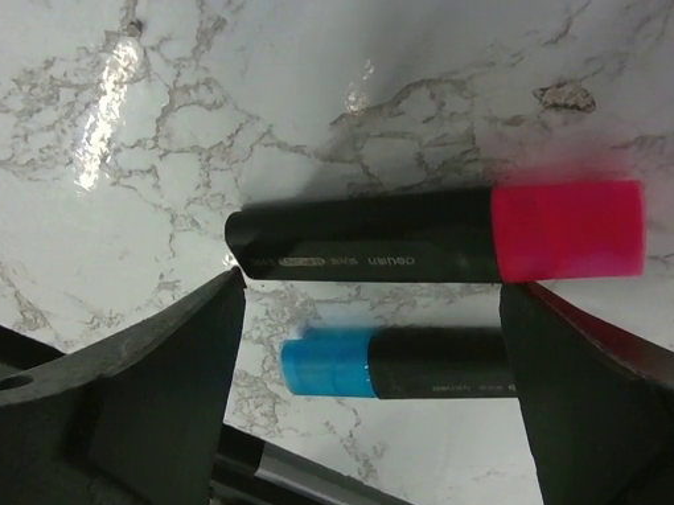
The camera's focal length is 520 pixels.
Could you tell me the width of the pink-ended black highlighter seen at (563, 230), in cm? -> 2.3 centimetres or so.
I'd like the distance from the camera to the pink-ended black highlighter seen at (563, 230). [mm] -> Depth: 116 millimetres.
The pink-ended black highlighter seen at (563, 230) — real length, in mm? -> Around 104 millimetres, longest side.
